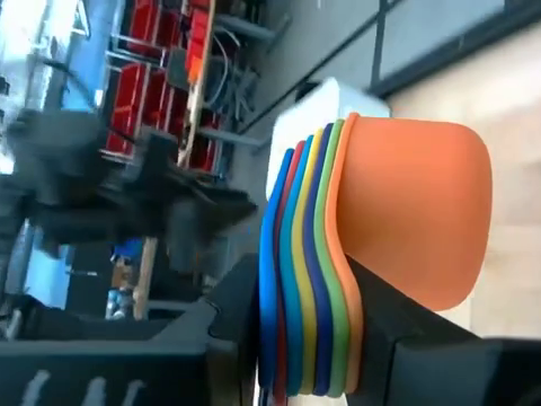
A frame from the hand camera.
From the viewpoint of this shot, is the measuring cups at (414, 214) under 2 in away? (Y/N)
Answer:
N
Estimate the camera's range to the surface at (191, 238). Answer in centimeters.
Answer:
approximately 30.0 cm
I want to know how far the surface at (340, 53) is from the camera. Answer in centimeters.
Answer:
approximately 240.4 cm
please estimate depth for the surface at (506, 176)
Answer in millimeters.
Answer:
approximately 303 mm
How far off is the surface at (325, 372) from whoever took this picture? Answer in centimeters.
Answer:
approximately 7.6 cm
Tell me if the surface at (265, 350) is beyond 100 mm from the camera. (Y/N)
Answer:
N
